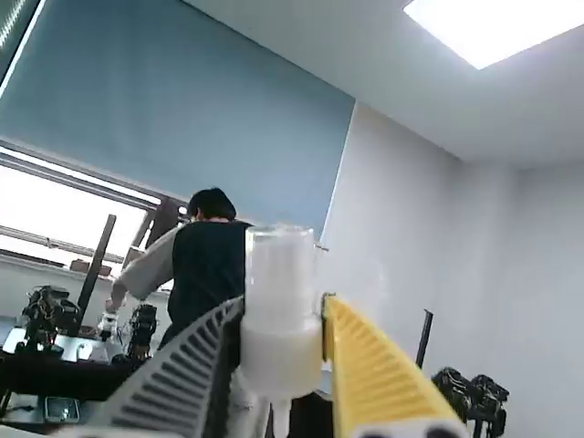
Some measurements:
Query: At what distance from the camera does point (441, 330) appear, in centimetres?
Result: It's roughly 316.8 cm from the lens.
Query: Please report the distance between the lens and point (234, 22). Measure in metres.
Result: The camera is 2.484 m from point (234, 22).
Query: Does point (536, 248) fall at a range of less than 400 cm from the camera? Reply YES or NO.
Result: YES.
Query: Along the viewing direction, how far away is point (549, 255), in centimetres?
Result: Close to 274.9 cm.
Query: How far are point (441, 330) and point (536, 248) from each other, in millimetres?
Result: Straight line: 905 mm.
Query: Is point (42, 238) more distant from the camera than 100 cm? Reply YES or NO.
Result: YES.
